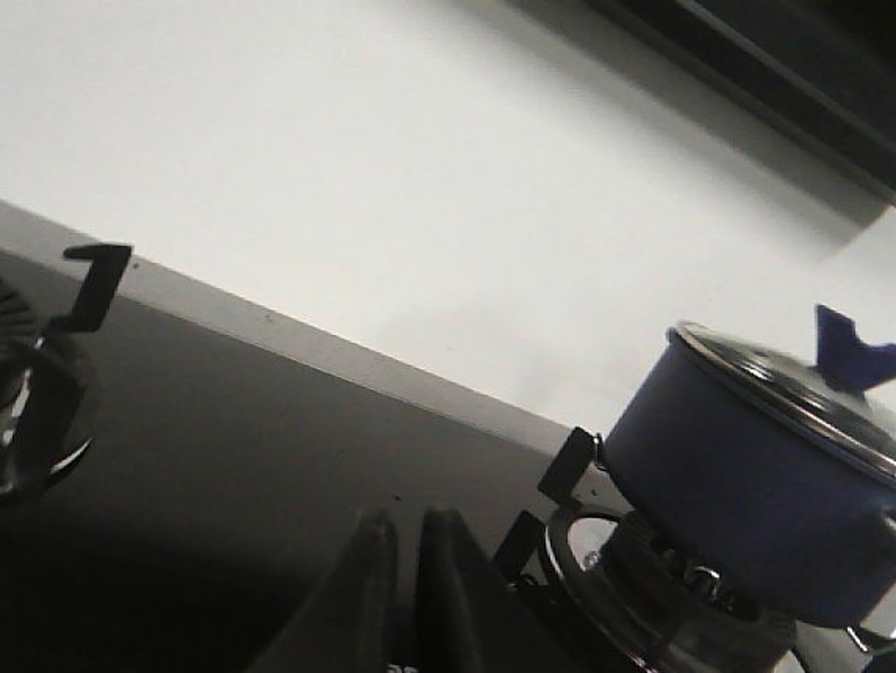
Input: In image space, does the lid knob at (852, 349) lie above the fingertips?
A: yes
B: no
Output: A
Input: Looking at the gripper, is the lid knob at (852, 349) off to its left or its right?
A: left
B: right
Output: B
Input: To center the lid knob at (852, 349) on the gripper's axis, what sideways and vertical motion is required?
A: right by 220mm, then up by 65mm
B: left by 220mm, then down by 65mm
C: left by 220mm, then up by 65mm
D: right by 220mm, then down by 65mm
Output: D
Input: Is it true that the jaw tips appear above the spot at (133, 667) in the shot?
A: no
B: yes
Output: B
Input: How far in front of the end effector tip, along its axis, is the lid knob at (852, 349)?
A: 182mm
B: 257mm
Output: B
